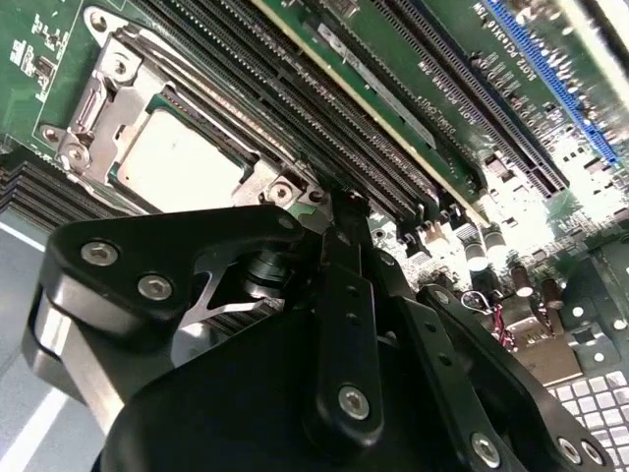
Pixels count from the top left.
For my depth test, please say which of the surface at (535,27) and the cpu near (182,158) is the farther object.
the cpu near (182,158)
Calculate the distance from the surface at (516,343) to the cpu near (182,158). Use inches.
about 6.5 inches
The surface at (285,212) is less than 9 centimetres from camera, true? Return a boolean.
false
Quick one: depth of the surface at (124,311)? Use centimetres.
about 6.6 centimetres
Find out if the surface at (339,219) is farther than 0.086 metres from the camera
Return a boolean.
true
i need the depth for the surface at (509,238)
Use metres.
about 0.157 metres
